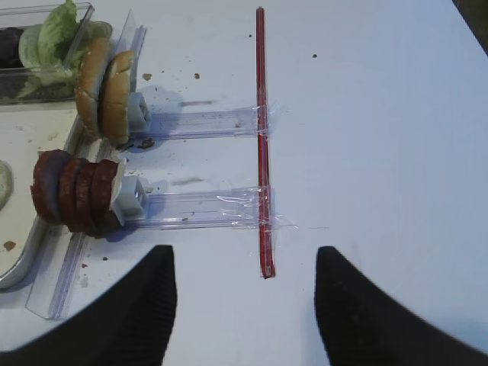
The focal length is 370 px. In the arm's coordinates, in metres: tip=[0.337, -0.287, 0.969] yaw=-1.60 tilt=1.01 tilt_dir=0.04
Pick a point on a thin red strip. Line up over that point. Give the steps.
Thin red strip: pixel (261, 136)
Spot straight below the gripper: below the picture
Gap right in the picture: about -0.002 m
Gap up in the picture: about 0.216 m
Picture right, in the arm's axes = (cos(yaw), sin(yaw)) = (cos(-1.60), sin(-1.60)) = (-0.029, -1.000)
Picture up, in the arm's axes = (-sin(yaw), cos(yaw)) = (1.000, -0.029)
Move = gap right * picture right + gap up * picture up = -0.002 * (-0.029, -1.000) + 0.216 * (1.000, -0.029) = (0.216, -0.004) m
Goal = tip + move = (0.337, -0.287) + (0.216, -0.004) = (0.553, -0.291) m
Distance to move = sqrt(0.216^2 + (-0.004)^2) = 0.216 m
Already lined up (within 0.02 m)? 0.216 >= 0.02, so no
